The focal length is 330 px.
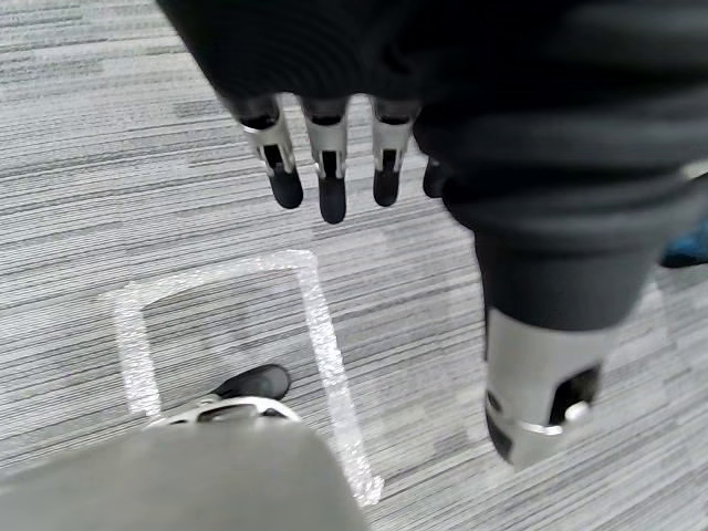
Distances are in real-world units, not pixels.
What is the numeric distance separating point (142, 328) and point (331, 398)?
31.0 cm

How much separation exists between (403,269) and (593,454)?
0.525 metres

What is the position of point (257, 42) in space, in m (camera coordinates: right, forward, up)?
(-0.020, 0.061, 0.043)

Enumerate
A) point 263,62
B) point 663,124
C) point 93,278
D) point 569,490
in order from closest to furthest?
1. point 663,124
2. point 263,62
3. point 93,278
4. point 569,490

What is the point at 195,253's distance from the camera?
53.2 cm

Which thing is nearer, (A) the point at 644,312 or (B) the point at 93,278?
(B) the point at 93,278

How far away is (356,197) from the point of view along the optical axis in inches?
23.84

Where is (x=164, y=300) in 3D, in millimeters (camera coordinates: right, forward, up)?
(-308, 514, -40)

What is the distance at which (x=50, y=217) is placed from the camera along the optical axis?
49.5cm

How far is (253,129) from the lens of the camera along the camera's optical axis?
0.126m

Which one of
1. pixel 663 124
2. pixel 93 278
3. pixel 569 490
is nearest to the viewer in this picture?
pixel 663 124

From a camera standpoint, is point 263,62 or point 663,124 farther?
point 263,62

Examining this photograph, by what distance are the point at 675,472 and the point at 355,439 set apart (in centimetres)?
70.6

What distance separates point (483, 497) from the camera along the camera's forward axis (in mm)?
584

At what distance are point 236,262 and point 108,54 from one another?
15.77 inches

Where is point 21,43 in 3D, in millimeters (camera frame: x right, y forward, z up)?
(-545, 511, 368)

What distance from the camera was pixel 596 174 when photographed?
44mm

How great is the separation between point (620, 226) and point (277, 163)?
13.3 cm

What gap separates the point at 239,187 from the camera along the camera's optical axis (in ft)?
1.840

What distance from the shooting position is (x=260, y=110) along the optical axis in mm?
113

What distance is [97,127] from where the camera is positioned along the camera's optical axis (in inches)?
20.63

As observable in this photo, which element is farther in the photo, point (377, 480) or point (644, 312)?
point (644, 312)

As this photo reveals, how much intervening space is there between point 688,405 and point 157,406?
1.054 meters
